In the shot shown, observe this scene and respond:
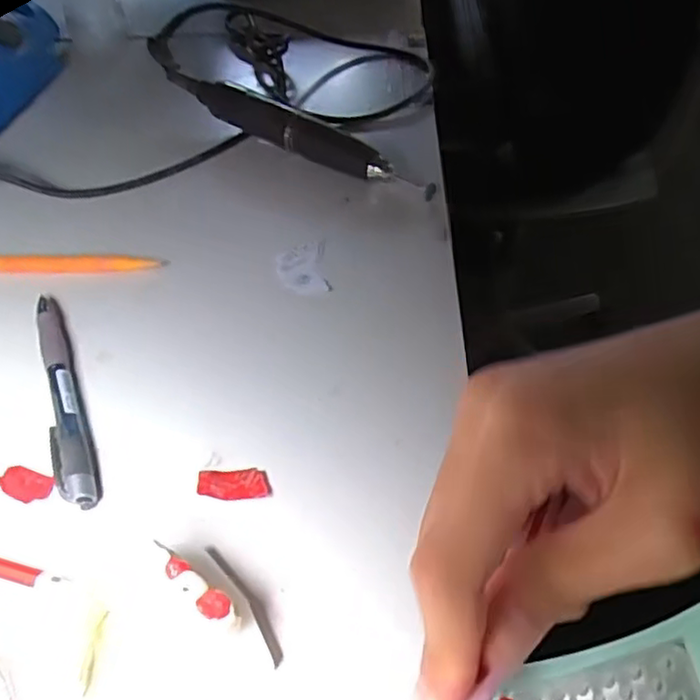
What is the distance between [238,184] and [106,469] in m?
0.206

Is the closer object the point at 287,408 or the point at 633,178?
the point at 287,408

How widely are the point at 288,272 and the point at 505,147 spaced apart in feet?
2.293

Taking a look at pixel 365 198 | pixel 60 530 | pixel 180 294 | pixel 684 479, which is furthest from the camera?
pixel 365 198

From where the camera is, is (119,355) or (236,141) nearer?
(119,355)

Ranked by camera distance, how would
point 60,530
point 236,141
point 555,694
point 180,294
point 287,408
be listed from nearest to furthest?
point 555,694, point 60,530, point 287,408, point 180,294, point 236,141

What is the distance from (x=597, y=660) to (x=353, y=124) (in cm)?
37.6

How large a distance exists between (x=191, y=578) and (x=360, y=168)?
278 millimetres

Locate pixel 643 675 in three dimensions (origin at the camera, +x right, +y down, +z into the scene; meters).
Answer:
(0.078, 0.087, 0.171)

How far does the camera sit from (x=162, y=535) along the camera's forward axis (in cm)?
25.5

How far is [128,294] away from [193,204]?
0.250 feet

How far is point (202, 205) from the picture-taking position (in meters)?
0.397

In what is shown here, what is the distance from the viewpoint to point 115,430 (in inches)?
11.63

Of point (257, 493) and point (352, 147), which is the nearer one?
point (257, 493)

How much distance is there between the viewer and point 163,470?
278 mm

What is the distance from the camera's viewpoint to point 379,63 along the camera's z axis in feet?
1.767

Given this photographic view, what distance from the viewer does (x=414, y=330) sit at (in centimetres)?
32.6

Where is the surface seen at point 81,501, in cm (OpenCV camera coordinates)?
(-10.9, 6.2, 26.4)

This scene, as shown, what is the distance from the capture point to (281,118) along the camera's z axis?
1.435 feet

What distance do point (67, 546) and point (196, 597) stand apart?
0.074m

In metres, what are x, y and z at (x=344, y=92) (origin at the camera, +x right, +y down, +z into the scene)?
(-0.005, -0.209, 0.530)

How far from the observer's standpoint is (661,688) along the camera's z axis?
167 mm

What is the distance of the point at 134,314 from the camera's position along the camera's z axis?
1.135 feet
